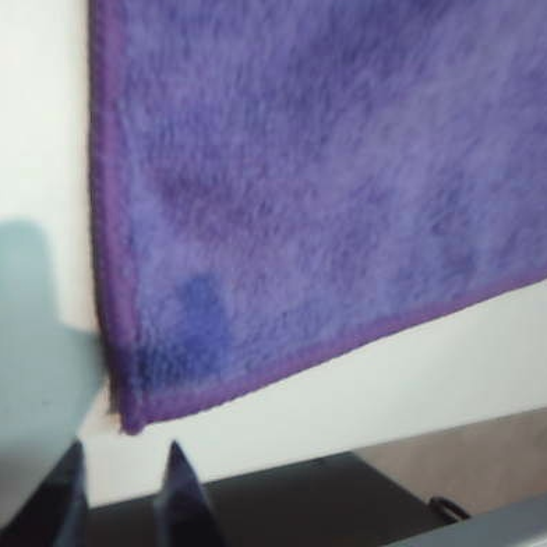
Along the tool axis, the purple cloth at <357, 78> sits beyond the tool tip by 2.5 in.
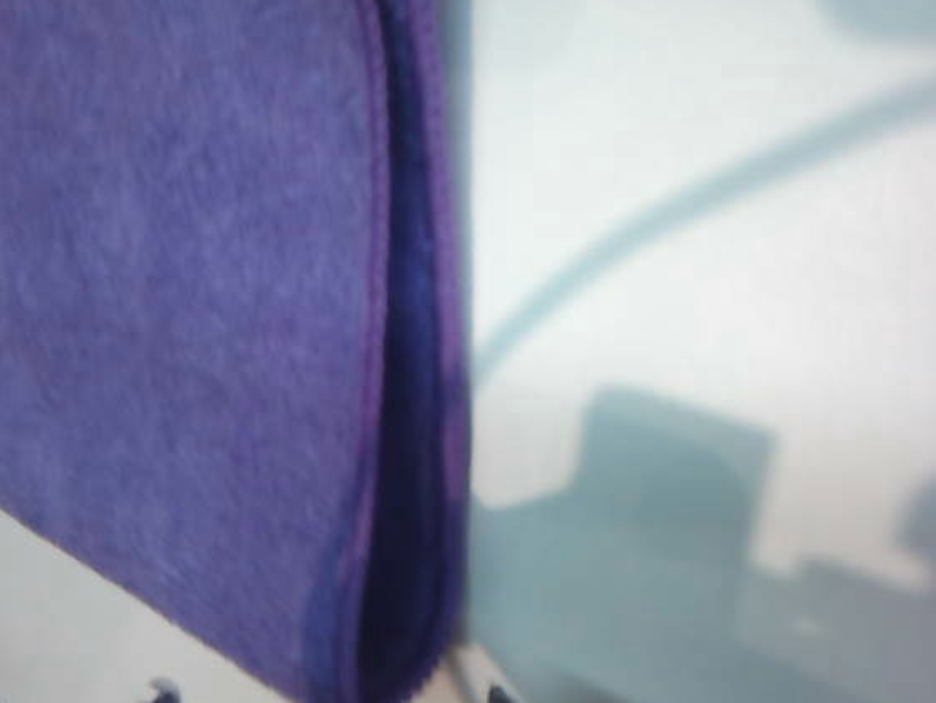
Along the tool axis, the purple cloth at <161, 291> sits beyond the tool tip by 3.0 in.
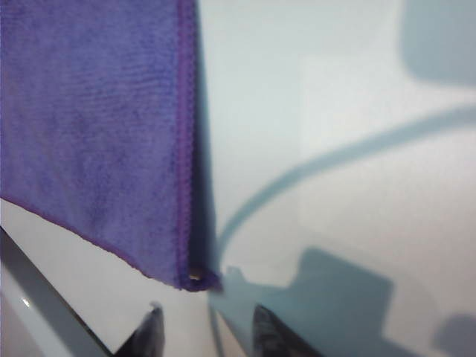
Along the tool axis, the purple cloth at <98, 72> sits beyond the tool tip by 2.5 in.
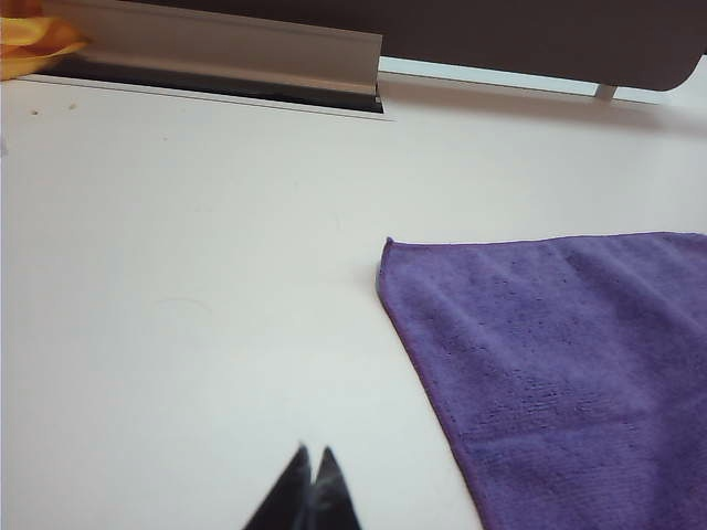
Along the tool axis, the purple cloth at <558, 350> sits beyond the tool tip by 5.9 in.
